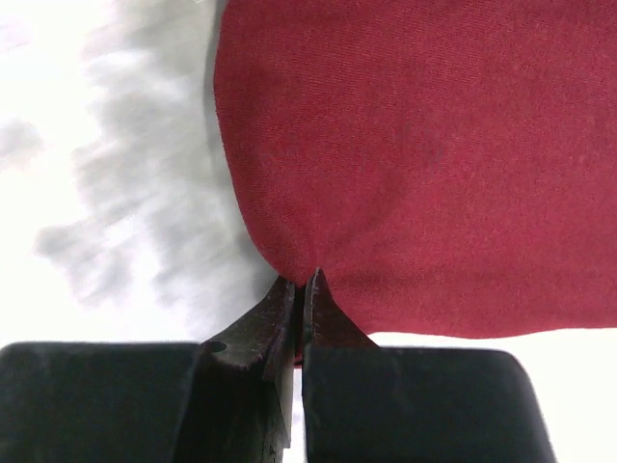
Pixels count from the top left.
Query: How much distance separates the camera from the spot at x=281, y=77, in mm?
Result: 121mm
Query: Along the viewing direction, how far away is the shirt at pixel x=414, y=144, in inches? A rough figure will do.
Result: 5in
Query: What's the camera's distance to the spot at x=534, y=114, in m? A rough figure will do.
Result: 0.14m
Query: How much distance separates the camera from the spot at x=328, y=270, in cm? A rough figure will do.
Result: 15cm
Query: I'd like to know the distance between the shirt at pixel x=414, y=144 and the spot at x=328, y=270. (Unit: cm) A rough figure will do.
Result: 6cm
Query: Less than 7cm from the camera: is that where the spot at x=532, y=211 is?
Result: no
